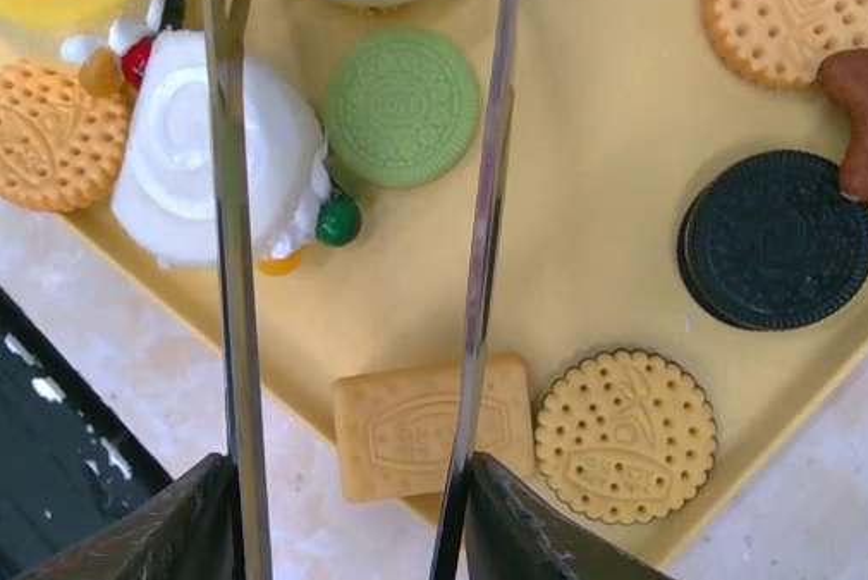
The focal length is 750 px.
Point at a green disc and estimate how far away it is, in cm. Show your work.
Location: (403, 100)
Opposite edges: (401, 28), (401, 186)
Apparent span = 186 - 28 = 158 px
Real span: about 4.3 cm
Distance from the camera = focal length * real span / apparent span = 750 * 4.3 / 158 = 20.4 cm
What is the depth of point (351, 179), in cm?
21.8
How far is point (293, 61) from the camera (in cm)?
21.8
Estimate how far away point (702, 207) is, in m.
0.192
